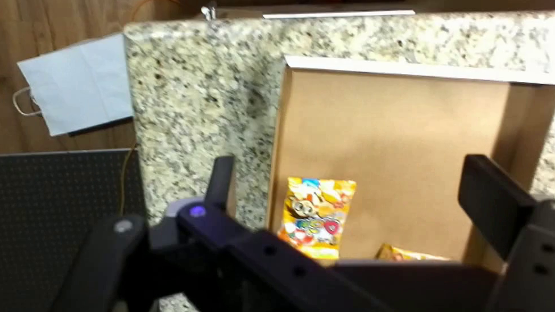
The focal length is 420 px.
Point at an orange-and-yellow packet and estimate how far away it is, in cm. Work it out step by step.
Location: (318, 200)
Edges: (283, 210), (344, 221)
Span in pixels = √((344 - 283)² + (221 - 210)²) = 62 px
Physical span ≈ 8.1 cm
Depth = focal length × physical span / span in pixels = 420 × 8.1 / 62 = 54.9 cm
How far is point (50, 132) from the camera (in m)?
1.239
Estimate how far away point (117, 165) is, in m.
1.436
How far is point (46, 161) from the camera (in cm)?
141.8
